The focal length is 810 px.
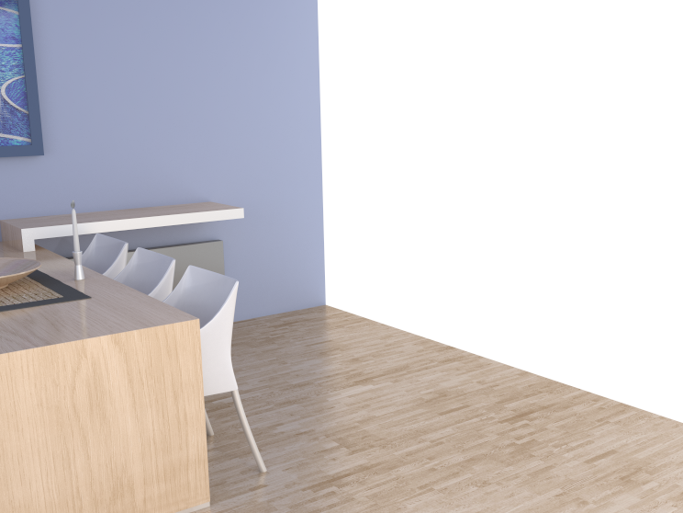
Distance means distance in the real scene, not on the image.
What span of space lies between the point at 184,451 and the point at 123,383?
359 millimetres

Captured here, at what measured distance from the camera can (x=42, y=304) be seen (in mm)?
3156

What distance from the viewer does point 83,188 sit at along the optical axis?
4.96m

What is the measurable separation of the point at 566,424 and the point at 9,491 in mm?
2346

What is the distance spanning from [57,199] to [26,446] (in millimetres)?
2533

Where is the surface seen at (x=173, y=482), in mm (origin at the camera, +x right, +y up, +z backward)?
(-602, -807, -2930)

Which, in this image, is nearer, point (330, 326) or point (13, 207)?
point (13, 207)

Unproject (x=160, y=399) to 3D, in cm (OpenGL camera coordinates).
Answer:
(-63, -50, -286)

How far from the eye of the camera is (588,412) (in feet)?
12.5

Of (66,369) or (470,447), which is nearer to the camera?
(66,369)

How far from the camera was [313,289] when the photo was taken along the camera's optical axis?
5992 millimetres

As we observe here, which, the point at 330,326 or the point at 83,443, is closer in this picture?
the point at 83,443

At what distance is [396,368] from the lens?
15.0ft

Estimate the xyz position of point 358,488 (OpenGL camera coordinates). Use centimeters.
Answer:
(7, -90, -313)

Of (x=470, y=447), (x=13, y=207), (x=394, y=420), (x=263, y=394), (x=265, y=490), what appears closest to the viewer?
(x=265, y=490)

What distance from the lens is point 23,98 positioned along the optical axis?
4.63 m

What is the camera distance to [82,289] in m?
3.43

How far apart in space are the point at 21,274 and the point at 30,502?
1059 mm

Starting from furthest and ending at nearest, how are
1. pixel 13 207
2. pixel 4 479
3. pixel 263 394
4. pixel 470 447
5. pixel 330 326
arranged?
pixel 330 326 > pixel 13 207 > pixel 263 394 > pixel 470 447 > pixel 4 479

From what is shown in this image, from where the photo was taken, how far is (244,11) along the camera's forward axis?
539cm

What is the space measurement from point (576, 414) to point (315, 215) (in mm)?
2693

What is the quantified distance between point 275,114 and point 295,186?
516 millimetres

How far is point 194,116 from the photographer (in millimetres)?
5288
